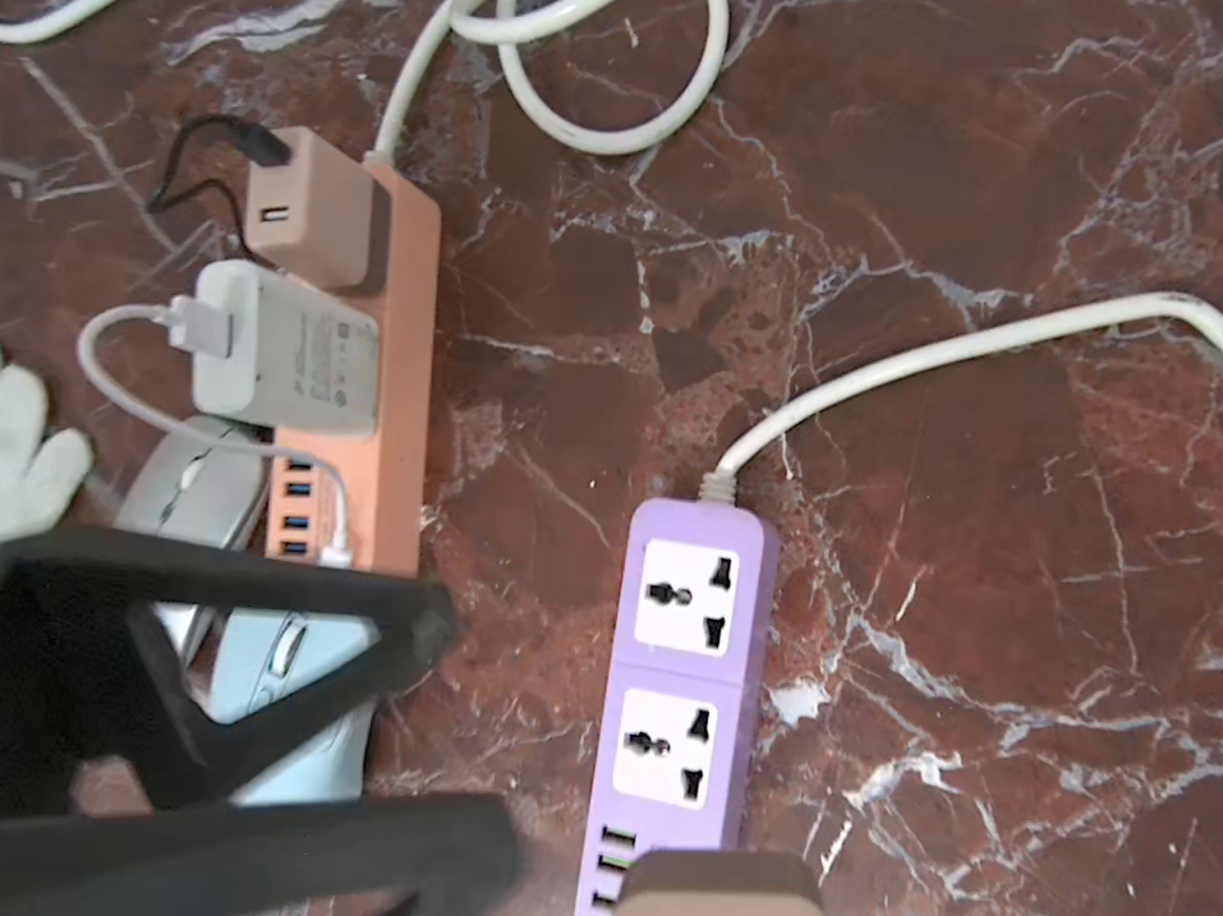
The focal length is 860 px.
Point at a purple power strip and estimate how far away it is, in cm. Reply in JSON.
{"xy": [675, 746], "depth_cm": 30.0}
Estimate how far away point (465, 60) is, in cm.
36.8
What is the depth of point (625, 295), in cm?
34.5
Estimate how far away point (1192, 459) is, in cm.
29.0
